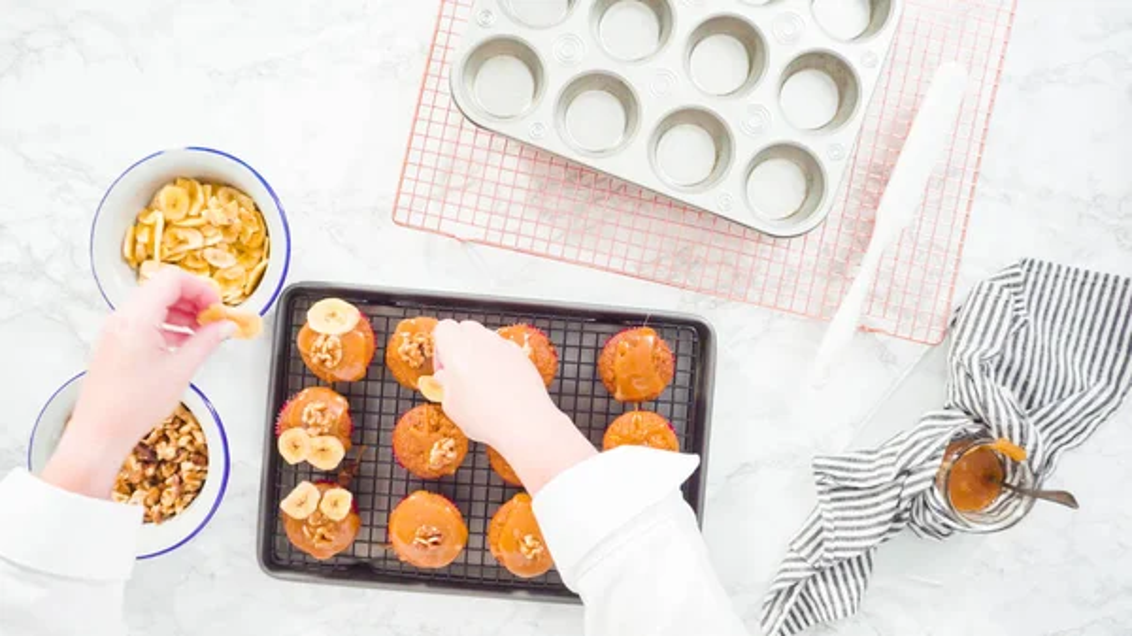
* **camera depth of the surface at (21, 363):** 1.27 m.
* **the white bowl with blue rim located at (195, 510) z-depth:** 1.17 m.
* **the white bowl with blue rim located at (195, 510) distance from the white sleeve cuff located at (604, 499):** 0.35 m.
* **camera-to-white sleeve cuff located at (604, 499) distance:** 1.01 m.
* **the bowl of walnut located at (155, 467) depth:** 1.18 m.
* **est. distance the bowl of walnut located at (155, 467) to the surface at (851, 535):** 0.56 m.
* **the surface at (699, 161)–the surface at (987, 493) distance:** 0.36 m.
